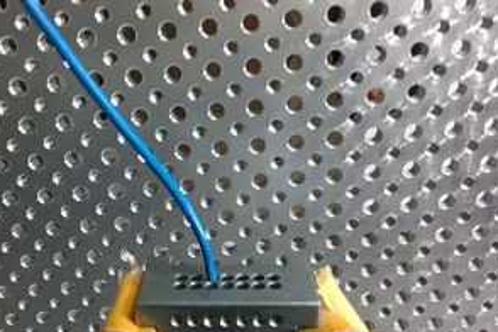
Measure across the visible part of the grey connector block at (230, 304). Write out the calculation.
Real size ≈ 4.3 cm
Endpoints: (138, 302), (319, 307)
Size in pixels = sqrt((319 - 138)^2 + (307 - 302)^2) = 181 px
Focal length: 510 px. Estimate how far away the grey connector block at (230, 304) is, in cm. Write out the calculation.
Distance from the camera = focal length * real size / size in pixels = 510 * 4.3 / 181 = 12.1 cm
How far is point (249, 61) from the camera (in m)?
0.256
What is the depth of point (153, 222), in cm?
29.7
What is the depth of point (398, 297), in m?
0.312
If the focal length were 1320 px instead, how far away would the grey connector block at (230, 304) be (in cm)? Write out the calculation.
Distance from the camera = focal length * real size / size in pixels = 1320 * 4.3 / 181 = 31.4 cm
